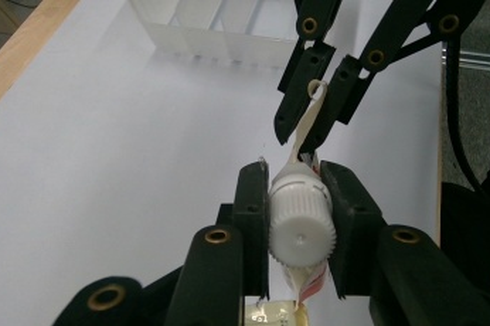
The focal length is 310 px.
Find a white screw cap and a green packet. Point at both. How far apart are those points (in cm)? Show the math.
White screw cap: at (302, 230), depth ≈ 8.2 cm
Green packet: at (275, 322), depth ≈ 23.9 cm
Gap in the image plane ≈ 10.2 cm
Depth gap = 23.9 − 8.2 = 15.7 cm
Total distance = √(gap in the image plane² + depth gap²) = √(10.2² + 15.7²) = 18.7 cm
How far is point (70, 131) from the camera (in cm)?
33.9
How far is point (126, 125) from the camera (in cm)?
33.7
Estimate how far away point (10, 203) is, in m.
0.30
